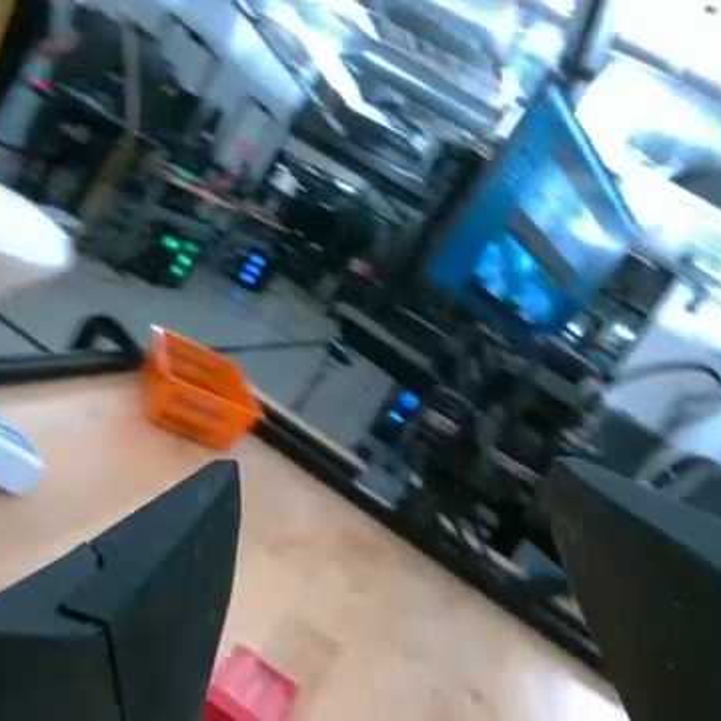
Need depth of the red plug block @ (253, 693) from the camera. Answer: 13.3 inches
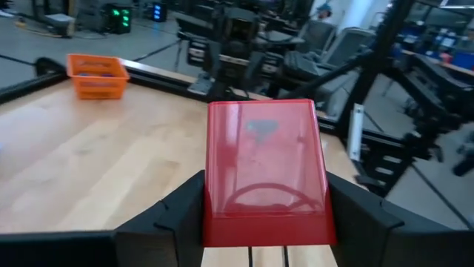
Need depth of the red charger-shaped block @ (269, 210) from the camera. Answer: 3.2 inches
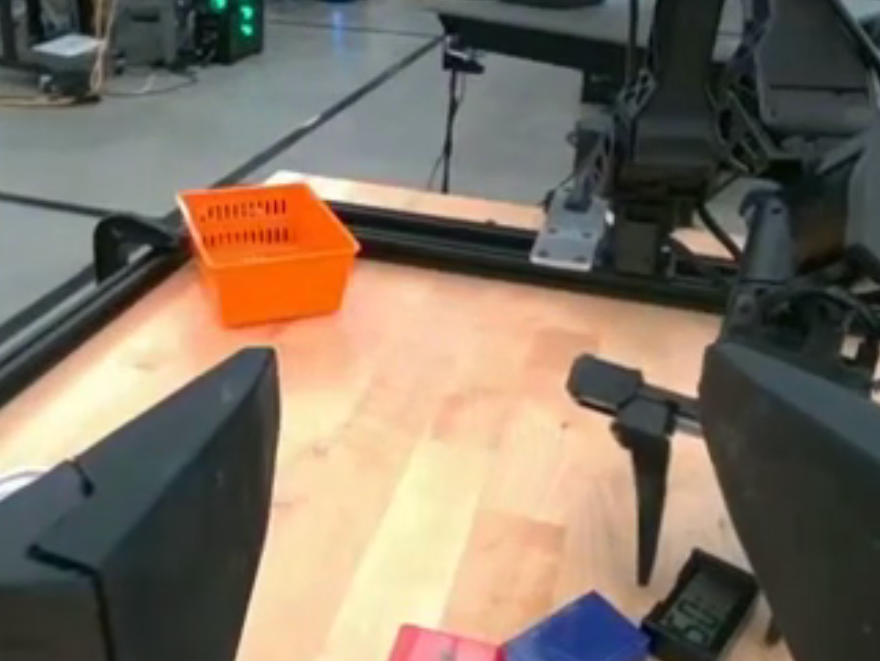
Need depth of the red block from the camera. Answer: 14.2 inches
